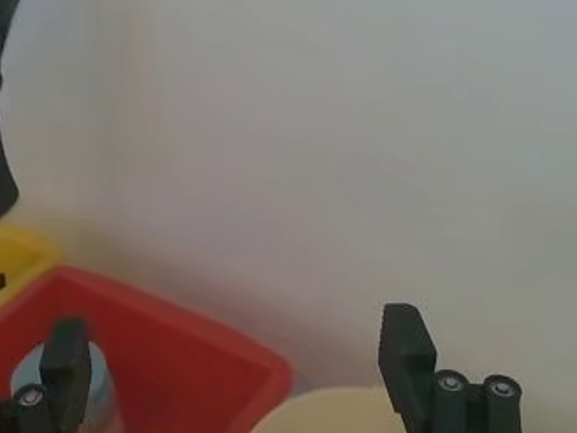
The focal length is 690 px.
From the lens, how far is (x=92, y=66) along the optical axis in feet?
1.366

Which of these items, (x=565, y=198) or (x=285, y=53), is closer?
(x=565, y=198)

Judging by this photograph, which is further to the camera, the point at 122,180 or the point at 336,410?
the point at 122,180

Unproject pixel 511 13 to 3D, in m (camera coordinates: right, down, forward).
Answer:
(0.079, -0.073, 0.256)

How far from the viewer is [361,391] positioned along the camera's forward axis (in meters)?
0.336

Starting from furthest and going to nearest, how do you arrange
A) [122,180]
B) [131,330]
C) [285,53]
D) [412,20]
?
[122,180] > [131,330] > [285,53] > [412,20]

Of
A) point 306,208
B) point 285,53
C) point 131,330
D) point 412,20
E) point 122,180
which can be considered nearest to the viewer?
point 412,20

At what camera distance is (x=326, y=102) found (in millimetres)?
327

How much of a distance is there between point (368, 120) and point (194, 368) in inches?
6.95

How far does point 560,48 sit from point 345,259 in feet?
0.524

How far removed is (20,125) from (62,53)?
0.312 ft

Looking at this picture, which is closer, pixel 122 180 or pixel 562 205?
pixel 562 205

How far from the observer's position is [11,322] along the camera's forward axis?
15.89 inches

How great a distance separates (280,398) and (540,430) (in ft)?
0.418

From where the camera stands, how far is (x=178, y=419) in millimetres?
416

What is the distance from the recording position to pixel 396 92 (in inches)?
11.88

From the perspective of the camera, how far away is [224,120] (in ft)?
1.225

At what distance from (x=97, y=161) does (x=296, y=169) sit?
16.7 cm

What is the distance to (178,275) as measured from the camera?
471 millimetres

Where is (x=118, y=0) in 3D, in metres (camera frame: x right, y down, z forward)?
(-0.095, -0.120, 0.375)

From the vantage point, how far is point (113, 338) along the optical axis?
1.399ft

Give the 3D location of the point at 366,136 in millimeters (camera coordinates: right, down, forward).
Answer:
(35, -37, 323)

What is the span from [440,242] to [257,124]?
109mm
